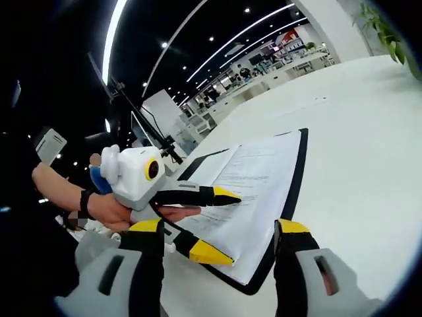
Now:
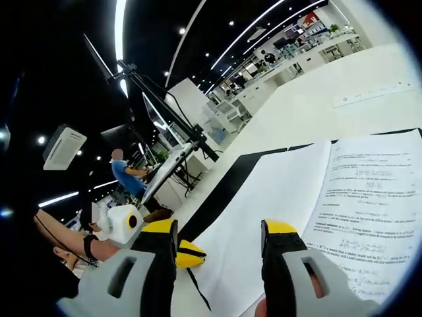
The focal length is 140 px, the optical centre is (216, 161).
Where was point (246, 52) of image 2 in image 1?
[222, 66]
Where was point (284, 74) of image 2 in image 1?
[253, 90]
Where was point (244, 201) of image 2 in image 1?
[191, 181]
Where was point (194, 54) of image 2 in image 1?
[172, 67]
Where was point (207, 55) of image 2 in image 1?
[184, 68]
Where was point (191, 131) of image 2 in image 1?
[163, 141]
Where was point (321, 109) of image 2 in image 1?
[249, 126]
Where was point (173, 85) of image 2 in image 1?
[149, 96]
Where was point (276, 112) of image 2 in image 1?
[225, 128]
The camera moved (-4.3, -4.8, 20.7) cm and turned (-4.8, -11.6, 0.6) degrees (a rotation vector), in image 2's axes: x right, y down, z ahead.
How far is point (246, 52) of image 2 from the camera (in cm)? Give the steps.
Match in image 1: (222, 66)
Lens distortion: too large to triangulate
Estimated depth ≈ 418.4 cm
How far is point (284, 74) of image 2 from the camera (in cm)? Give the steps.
Match in image 1: (253, 90)
Lens distortion: too large to triangulate
Estimated depth ≈ 256.5 cm
